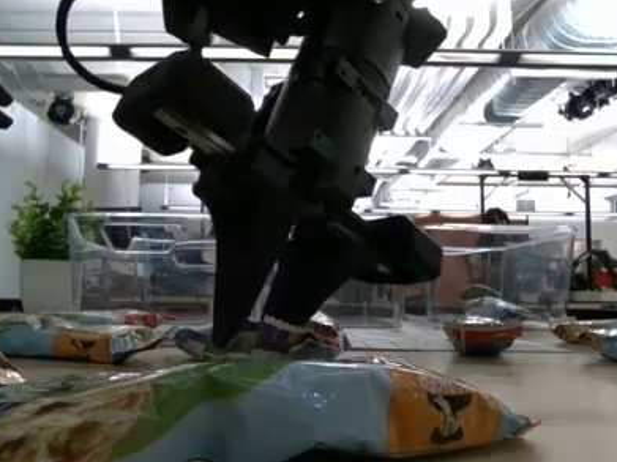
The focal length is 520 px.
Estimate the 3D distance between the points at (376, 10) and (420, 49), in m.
0.04
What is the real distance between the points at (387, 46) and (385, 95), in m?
0.03
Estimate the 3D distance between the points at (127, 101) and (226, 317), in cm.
10.2
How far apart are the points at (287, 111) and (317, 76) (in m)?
0.02
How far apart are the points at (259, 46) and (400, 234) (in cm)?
12.5
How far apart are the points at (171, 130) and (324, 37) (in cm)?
10.0
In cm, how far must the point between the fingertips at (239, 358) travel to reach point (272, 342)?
1.7
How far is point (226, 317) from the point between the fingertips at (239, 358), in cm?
2.2
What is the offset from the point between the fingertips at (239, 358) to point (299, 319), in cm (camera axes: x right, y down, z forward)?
2.8, -1.7, 0.4
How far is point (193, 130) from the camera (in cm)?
22.3
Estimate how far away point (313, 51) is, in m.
0.27
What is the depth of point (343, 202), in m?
0.27
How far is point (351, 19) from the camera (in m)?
0.27
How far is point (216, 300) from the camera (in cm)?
23.8
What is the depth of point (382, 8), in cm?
27.2
